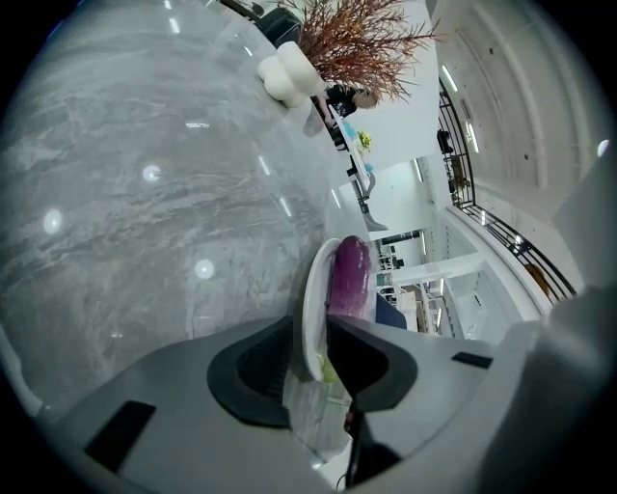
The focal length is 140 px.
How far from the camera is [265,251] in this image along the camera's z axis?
0.118m

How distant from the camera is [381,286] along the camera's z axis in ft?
8.028

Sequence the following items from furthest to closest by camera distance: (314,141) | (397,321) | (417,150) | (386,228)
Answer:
(417,150) > (386,228) > (397,321) > (314,141)

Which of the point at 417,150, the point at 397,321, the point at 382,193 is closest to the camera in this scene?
the point at 397,321

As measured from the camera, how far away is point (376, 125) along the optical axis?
2.077m

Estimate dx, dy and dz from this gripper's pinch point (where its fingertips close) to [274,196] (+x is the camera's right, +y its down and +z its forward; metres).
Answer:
(-0.045, -0.104, 0.031)

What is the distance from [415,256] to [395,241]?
1127 millimetres

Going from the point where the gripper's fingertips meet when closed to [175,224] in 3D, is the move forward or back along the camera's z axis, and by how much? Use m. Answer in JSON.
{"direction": "back", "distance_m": 0.046}

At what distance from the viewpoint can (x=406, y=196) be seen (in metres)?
4.646

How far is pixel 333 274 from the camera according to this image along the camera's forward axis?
0.191 m

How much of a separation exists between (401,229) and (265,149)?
6.404 m

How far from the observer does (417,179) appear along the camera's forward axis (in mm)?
4204

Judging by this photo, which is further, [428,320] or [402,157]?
[402,157]

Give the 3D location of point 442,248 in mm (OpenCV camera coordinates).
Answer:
(4556, 73, 4023)

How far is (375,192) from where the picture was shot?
4.979 meters

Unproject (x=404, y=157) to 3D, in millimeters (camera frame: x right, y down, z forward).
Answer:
(1794, -1700, 2264)

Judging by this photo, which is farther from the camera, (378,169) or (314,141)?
(378,169)

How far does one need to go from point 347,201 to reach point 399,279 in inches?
106.01

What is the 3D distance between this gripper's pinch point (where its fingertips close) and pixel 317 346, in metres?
0.064

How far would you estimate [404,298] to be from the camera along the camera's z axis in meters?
2.132

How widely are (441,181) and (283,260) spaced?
5.158 metres

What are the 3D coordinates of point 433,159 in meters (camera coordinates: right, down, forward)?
(3.348, -2.371, 2.936)

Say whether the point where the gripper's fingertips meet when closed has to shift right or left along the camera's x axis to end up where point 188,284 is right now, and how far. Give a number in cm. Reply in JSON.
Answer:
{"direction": "left", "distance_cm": 7.5}

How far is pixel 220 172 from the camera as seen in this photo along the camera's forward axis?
0.304ft

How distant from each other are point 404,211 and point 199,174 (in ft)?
20.398

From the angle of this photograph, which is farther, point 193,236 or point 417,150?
point 417,150

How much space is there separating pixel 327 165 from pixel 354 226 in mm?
177
